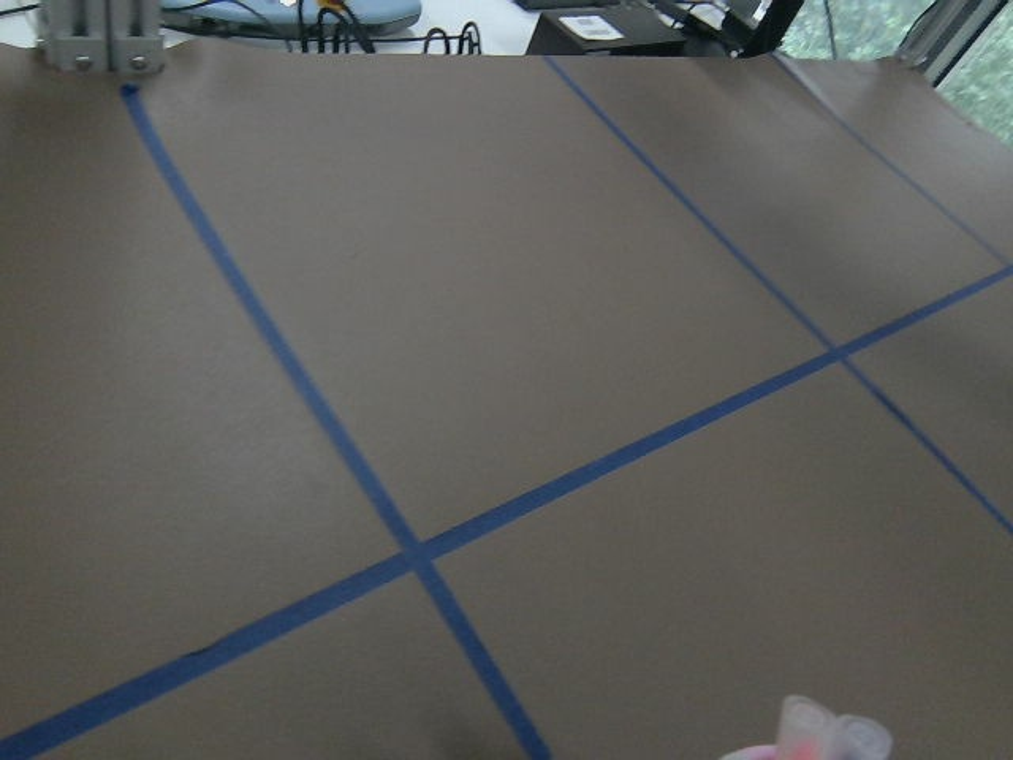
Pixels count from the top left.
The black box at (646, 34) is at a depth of 955mm.
